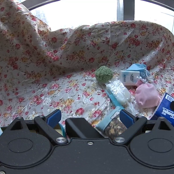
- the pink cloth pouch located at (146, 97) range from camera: 246 mm
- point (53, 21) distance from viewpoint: 525 mm
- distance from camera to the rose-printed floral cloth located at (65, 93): 355 mm
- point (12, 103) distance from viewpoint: 339 mm
